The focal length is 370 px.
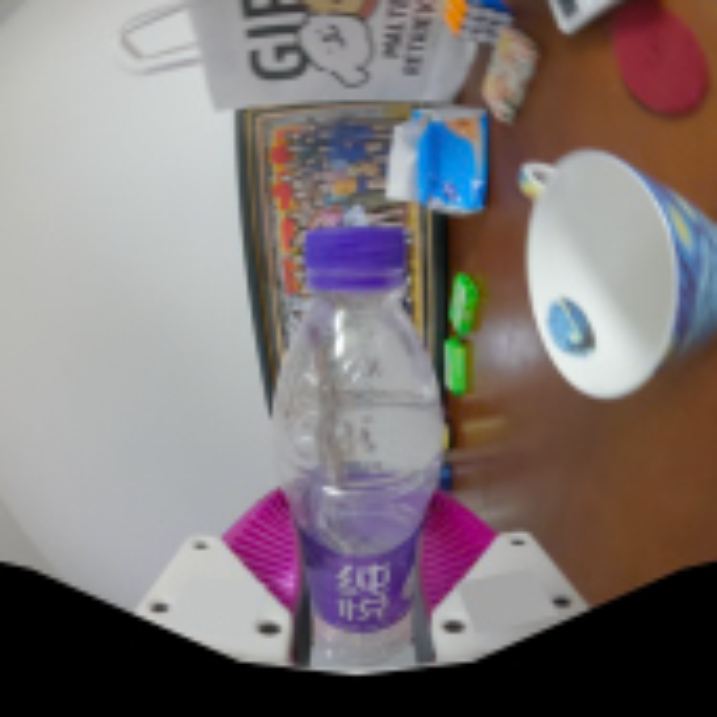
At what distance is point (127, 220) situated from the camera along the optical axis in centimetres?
60.0

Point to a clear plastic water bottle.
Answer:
(354, 421)

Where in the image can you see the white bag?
[274, 23]

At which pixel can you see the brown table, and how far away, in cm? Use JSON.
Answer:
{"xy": [509, 400], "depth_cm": 41.8}

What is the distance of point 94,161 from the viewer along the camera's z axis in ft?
1.762

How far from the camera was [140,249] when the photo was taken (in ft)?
2.052

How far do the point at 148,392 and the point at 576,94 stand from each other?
90.2 centimetres

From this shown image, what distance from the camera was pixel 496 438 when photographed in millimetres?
461

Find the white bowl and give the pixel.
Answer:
[618, 283]

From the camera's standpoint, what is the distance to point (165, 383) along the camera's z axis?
73.4cm

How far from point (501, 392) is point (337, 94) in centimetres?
45.3

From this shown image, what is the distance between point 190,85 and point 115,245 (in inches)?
14.35

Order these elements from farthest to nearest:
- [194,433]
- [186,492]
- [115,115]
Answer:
1. [186,492]
2. [194,433]
3. [115,115]

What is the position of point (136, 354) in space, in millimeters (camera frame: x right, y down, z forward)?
(-492, -4, 705)

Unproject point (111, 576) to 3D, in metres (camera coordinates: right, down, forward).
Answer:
(-1.034, 0.935, 1.039)

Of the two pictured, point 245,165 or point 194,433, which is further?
point 194,433

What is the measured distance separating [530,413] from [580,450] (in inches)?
3.85

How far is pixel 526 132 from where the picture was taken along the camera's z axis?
28.4cm

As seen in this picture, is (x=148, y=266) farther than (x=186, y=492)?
No

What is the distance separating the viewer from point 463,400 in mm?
588

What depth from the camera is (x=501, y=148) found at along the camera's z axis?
1.128ft
